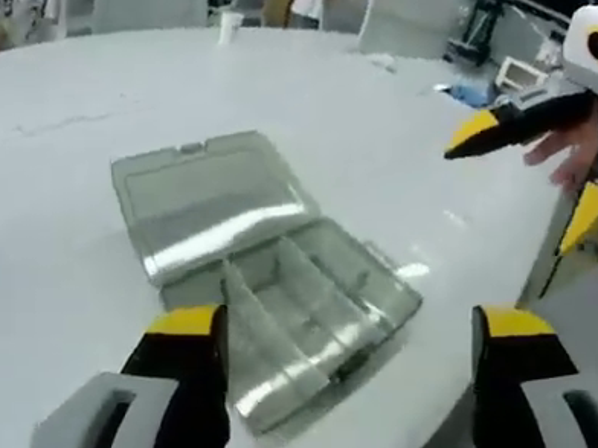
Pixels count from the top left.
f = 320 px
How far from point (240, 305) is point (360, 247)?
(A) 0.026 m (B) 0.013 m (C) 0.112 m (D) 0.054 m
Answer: C
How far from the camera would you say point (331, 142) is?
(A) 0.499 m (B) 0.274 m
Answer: A
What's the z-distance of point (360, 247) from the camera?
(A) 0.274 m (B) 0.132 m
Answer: A
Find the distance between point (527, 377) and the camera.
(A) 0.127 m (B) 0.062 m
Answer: B
